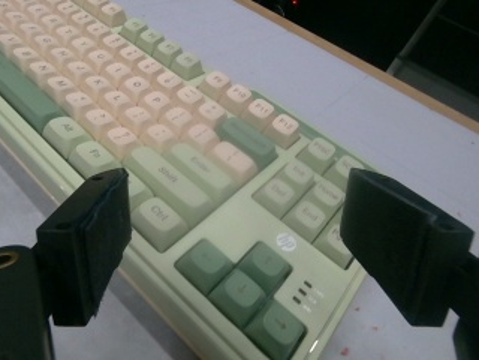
The camera sees the Ctrl key at (159, 224) at a depth of 14.3 centimetres.
The camera sees the keyboard at a depth of 19.5 centimetres.
To fit around the Ctrl key at (159, 224), the fingers should spread 2.2 centimetres.
Between the keyboard at (98, 99) and the Ctrl key at (159, 224), the distance is 9.7 centimetres.
